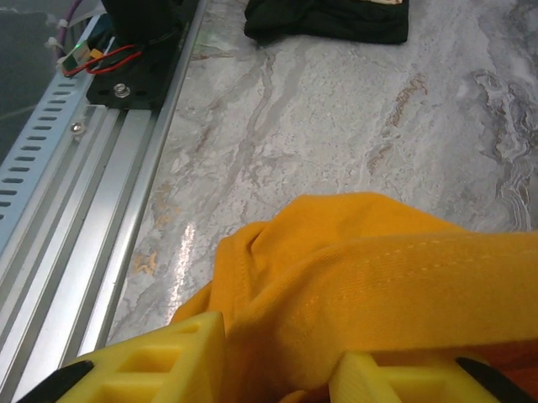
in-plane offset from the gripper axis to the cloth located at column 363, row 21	Right by 3.5 inches, up by 3.8 inches.
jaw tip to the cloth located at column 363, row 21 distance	12.5 inches.
